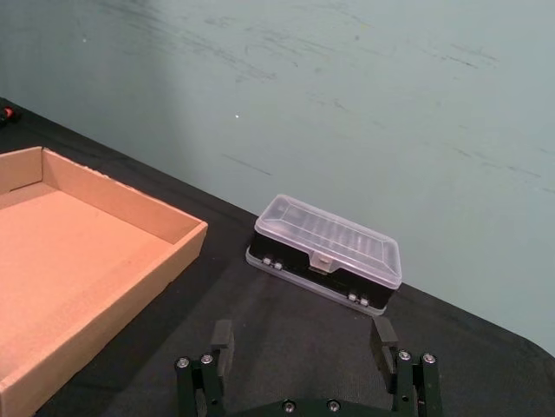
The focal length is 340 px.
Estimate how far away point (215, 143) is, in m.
0.751
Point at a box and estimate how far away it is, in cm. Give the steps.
Pixel: (340, 260)
Edge pixels: (255, 224), (400, 284)
Size in pixels = √((400 − 255)² + (284 − 224)²) = 157 px
Real size ≈ 15.3 cm
Distance from the camera = focal length × real size / size in pixels = 340 × 15.3 / 157 = 33.1 cm
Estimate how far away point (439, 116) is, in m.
0.584
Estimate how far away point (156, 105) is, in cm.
76.9
